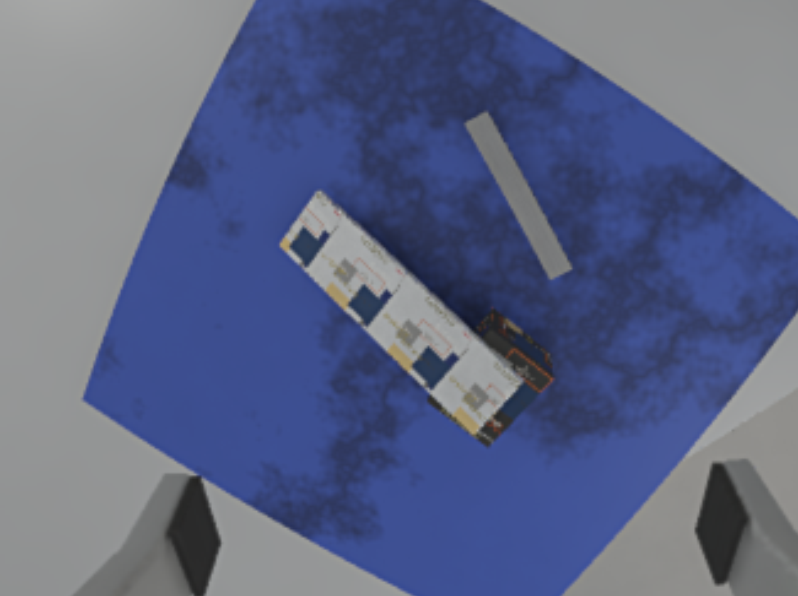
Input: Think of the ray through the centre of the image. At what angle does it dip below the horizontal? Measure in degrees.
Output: 71
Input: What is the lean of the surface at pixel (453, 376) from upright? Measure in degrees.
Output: 72
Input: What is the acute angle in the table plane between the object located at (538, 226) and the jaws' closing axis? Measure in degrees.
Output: 62
